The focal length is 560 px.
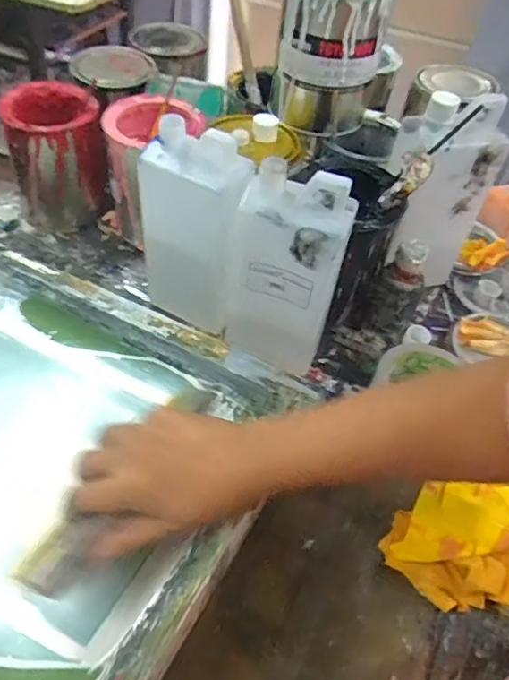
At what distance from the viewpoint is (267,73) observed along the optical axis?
2.243 feet

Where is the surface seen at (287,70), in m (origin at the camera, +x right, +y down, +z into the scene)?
(0.034, -0.279, 0.580)

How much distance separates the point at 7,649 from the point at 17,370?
0.839 feet

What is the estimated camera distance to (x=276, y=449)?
0.400 m

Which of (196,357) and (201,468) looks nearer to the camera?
(201,468)

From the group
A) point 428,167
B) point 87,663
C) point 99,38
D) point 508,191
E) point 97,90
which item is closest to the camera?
point 87,663

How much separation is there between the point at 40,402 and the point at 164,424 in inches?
7.45

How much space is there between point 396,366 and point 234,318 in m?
0.176

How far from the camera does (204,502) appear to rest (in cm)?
39.0

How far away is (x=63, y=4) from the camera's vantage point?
1.366 m

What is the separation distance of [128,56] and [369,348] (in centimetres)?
48.1

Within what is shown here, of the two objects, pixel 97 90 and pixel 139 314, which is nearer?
pixel 139 314

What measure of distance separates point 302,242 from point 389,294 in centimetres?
16.2

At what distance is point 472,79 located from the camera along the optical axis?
29.68 inches

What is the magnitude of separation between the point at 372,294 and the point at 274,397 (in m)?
0.167

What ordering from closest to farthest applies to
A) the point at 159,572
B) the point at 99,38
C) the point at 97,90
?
the point at 159,572, the point at 97,90, the point at 99,38

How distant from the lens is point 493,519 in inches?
18.50

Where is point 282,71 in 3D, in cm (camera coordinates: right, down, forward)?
(2.9, -28.1, 58.5)

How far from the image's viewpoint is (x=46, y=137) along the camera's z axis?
23.60 inches

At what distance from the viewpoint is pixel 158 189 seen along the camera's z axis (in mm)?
501

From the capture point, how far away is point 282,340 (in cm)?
56.4

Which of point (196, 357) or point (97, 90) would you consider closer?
point (196, 357)

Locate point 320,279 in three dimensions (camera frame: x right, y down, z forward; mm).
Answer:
(58, -52, 492)
